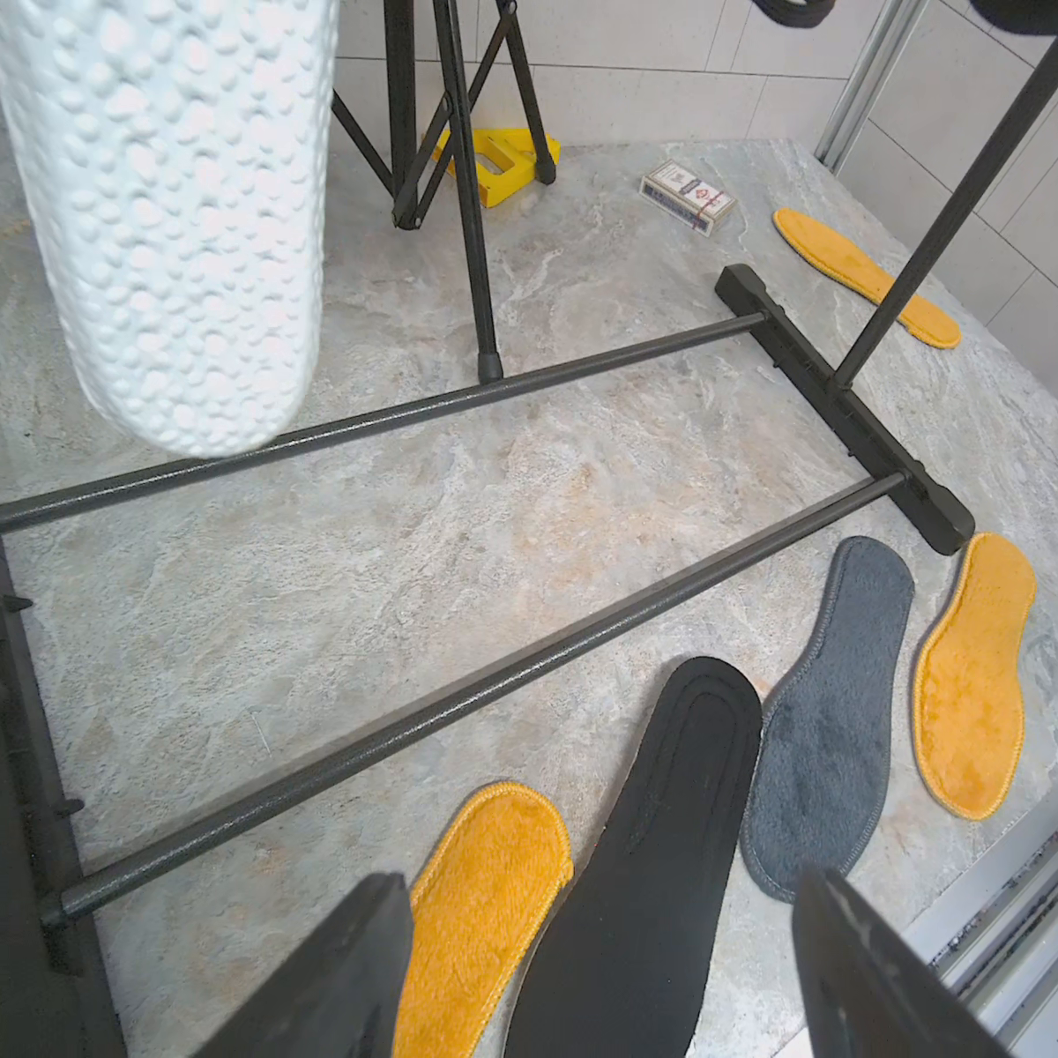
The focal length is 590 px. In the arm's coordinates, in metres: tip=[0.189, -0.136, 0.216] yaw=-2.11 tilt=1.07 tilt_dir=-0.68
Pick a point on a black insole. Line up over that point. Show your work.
Black insole: pixel (614, 979)
Going straight down, the gripper lands at: (490, 944)
Gap right in the image ≈ 0.057 m
Gap up in the image ≈ -0.013 m
Image right, in the arm's axes = (cos(yaw), sin(yaw)) = (cos(-2.11), sin(-2.11)) = (-0.513, -0.858)
Image up, in the arm's axes = (-sin(yaw), cos(yaw)) = (0.858, -0.513)
Move = gap right * image right + gap up * image up = 0.057 * (-0.513, -0.858) + (-0.013) * (0.858, -0.513) = (-0.040, -0.042) m
Goal = tip + move = (0.189, -0.136) + (-0.040, -0.042) = (0.149, -0.178) m
Distance to move = sqrt((-0.040)^2 + (-0.042)^2) = 0.058 m
Lined up already (within 0.02 m)? 0.058 >= 0.02, so no
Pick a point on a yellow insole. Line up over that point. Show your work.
Yellow insole: pixel (967, 696)
Going straight down, the gripper lands at: (490, 944)
Gap right in the image ≈ 0.303 m
Gap up in the image ≈ 0.135 m
Image right, in the arm's axes = (cos(yaw), sin(yaw)) = (cos(-2.11), sin(-2.11)) = (-0.513, -0.858)
Image up, in the arm's axes = (-sin(yaw), cos(yaw)) = (0.858, -0.513)
Move = gap right * image right + gap up * image up = 0.303 * (-0.513, -0.858) + 0.135 * (0.858, -0.513) = (-0.040, -0.329) m
Goal = tip + move = (0.189, -0.136) + (-0.040, -0.329) = (0.149, -0.465) m
Distance to move = sqrt((-0.040)^2 + (-0.329)^2) = 0.331 m
Lined up already (within 0.02 m)? 0.331 >= 0.02, so no
